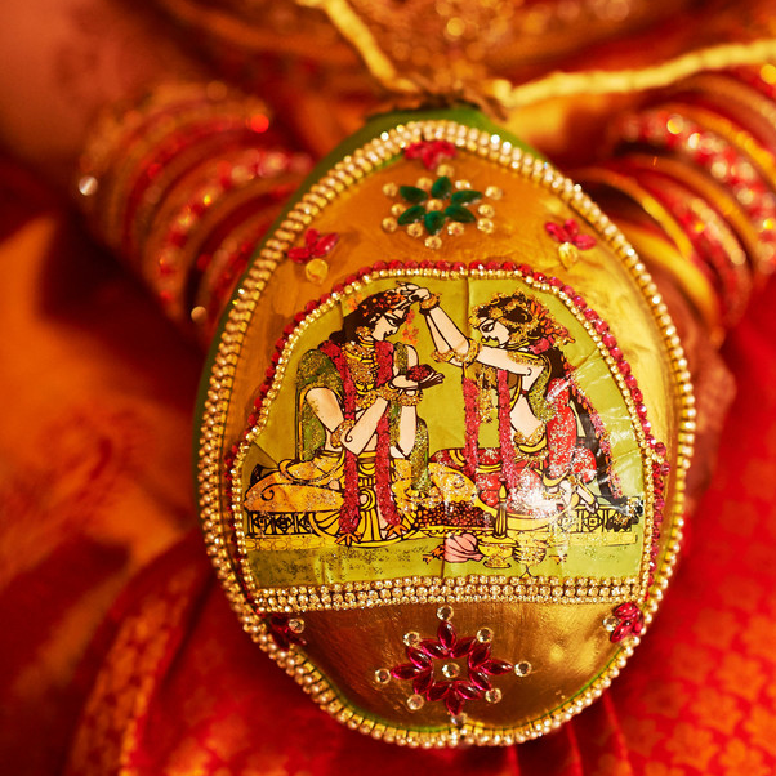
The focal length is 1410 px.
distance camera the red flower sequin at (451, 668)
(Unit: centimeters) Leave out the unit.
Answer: 41.1
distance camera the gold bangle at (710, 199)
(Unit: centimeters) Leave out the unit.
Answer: 52.8
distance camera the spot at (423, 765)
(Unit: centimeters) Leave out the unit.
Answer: 45.2
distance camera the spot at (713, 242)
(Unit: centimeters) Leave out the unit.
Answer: 51.8
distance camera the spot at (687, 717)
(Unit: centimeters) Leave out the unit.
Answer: 46.4
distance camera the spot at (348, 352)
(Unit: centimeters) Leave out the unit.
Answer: 41.6
